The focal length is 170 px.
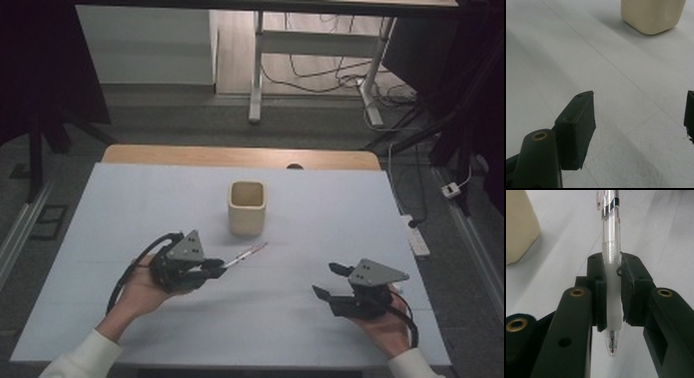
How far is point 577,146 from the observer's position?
0.07m

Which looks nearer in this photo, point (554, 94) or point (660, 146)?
point (660, 146)

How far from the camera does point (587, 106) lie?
0.291 feet

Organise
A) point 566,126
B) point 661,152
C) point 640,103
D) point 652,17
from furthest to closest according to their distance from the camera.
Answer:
1. point 652,17
2. point 640,103
3. point 661,152
4. point 566,126

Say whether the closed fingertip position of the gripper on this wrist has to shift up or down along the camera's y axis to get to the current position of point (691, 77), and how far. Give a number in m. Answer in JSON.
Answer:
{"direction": "up", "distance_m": 0.030}

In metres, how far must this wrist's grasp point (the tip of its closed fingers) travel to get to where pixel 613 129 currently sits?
0.06

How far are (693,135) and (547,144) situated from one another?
74mm

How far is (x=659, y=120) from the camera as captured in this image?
0.531 feet

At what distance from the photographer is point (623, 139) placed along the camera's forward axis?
151 mm

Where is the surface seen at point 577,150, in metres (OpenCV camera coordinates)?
(-0.009, 0.025, 0.075)

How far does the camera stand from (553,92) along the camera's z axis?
0.624ft

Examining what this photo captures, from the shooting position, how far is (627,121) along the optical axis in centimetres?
16.2

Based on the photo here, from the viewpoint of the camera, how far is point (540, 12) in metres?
0.31

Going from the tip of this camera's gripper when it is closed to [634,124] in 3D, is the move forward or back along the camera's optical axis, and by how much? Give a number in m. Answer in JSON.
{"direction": "forward", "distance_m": 0.051}

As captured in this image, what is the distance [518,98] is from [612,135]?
0.10 metres

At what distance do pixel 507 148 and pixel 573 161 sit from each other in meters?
0.10

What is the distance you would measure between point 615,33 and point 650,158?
19.9 cm

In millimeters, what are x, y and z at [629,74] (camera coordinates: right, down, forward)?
(36, -23, 205)

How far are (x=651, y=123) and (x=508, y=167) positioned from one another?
124 mm

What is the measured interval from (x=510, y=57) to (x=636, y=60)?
0.16 meters

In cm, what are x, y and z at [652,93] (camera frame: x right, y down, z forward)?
(5.9, 0.0, 18.4)

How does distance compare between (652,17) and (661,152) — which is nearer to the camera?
(661,152)

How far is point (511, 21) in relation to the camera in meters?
0.29

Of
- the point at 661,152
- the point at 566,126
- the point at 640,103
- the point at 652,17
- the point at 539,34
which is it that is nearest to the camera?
the point at 566,126

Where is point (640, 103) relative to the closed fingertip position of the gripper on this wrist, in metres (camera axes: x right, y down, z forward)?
(0.018, 0.001, 0.067)

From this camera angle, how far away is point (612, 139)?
5.98 inches
